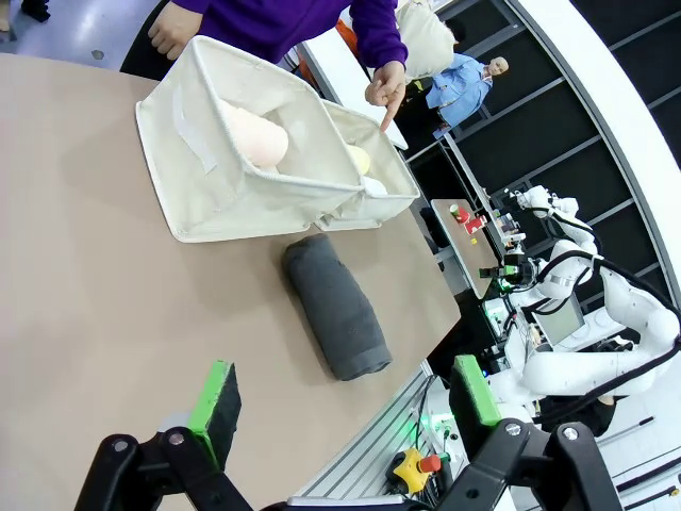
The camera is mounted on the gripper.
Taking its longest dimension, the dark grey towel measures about twenty centimetres.
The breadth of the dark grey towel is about eight centimetres.
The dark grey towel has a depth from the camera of fifty-one centimetres.
